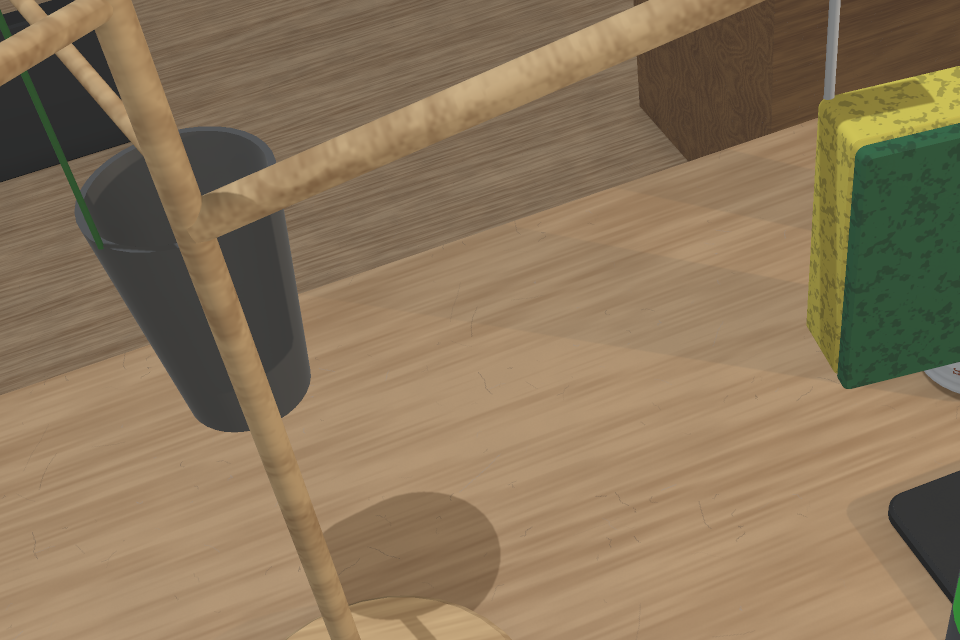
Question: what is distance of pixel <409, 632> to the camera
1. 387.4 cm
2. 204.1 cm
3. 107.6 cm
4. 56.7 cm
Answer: 4

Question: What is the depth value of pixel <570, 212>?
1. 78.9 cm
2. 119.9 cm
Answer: 1

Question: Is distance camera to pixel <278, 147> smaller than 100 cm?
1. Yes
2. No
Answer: 2

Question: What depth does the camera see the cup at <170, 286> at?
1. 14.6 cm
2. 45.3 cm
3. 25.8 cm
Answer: 2

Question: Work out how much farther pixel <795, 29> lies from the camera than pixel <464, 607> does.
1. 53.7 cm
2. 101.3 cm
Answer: 2

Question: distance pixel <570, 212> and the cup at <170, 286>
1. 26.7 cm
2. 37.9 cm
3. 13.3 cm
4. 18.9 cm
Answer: 2

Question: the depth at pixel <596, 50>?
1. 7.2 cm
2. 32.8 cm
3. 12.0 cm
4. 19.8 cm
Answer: 2

